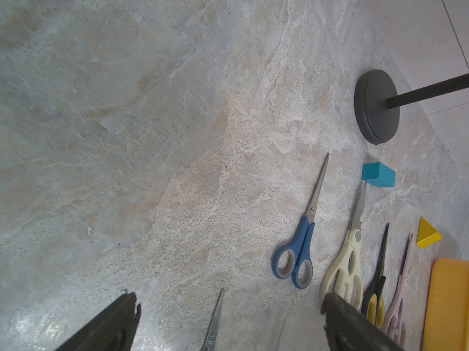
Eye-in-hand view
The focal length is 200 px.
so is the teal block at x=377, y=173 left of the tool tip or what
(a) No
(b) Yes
a
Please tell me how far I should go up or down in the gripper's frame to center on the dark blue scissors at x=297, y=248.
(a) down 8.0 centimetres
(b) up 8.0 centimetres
a
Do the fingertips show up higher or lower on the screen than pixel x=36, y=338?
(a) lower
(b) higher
b
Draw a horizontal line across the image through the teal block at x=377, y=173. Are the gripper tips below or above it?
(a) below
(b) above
a
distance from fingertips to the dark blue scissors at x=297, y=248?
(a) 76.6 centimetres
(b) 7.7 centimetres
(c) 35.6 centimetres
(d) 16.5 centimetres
d
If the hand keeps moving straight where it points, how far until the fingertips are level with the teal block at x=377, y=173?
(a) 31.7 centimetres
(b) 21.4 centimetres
b
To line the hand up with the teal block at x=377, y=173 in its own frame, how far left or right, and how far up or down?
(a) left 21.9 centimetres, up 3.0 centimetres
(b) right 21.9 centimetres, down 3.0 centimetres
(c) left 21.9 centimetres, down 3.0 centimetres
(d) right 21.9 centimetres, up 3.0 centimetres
b
